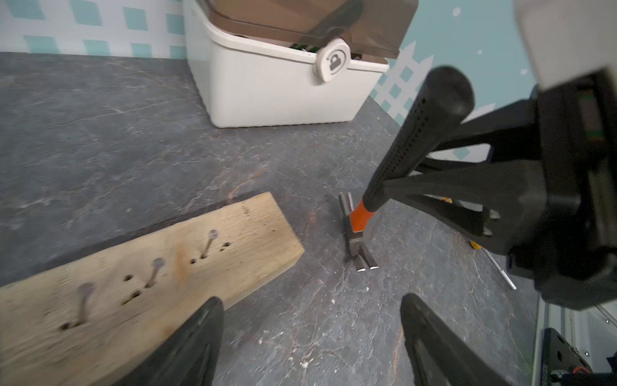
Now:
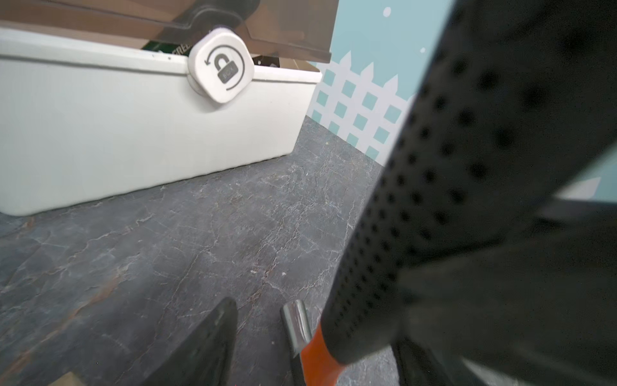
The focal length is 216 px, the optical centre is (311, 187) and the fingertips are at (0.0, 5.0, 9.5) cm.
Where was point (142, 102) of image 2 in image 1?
[288, 76]
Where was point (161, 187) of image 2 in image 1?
[274, 127]
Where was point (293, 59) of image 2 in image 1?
[371, 55]
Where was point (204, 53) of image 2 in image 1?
[328, 54]
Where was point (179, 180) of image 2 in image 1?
[284, 125]
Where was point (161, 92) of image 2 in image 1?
[297, 72]
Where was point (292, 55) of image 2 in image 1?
[372, 53]
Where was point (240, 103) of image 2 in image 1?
[334, 82]
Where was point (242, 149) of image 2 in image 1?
[324, 111]
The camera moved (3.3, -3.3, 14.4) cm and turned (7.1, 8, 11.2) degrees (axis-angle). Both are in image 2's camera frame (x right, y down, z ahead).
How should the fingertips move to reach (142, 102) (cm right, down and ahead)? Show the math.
Match in image 1: (288, 76)
Lens distortion: small
Without the rotation = (288, 76) rotated by (-7.1, -8, -11.2) degrees = (241, 114)
Parallax in x = 241 - 142 = 99 px
Pixels from centre = 241 - 311 = -70 px
Depth = (focal length × move right - pixels from centre × move ahead) / parallax = (216 × 3.3 - (-70) × 14.4) / 99 = (712.8 - (-1008)) / 99 = 1720.8 / 99 = 17.4 cm
Right of the camera ≈ -13.6 cm
Down from the camera ≈ -6.4 cm
Offset = (right, down, depth) - fingertips = (-13.6, -6.4, 17.4) - (0.0, 5.0, 9.5) = (-13.6, -11.4, 7.9) cm
Between the fingers? no
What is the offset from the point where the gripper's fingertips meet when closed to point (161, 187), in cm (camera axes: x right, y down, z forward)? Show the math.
Match in image 1: (274, 127)
Lens distortion: small
Without the rotation = (274, 127) rotated by (-7.1, -8, -11.2) degrees = (235, 165)
Parallax in x = 235 - 161 = 74 px
Pixels from centre = 235 - 311 = -76 px
Depth = (focal length × move right - pixels from centre × move ahead) / parallax = (216 × 3.3 - (-76) × 14.4) / 74 = (712.8 - (-1094.4)) / 74 = 1807.2 / 74 = 24.4 cm
Right of the camera = (x - centre x) × depth / focal length = (161 - 311) × 24.4 / 216 = -16.9 cm
Down from the camera = (y - centre y) × depth / focal length = (187 - 187) × 24.4 / 216 = 0.0 cm
Offset = (right, down, depth) - fingertips = (-16.9, 0.0, 24.4) - (0.0, 5.0, 9.5) = (-16.9, -5.0, 14.9) cm
Between the fingers? no
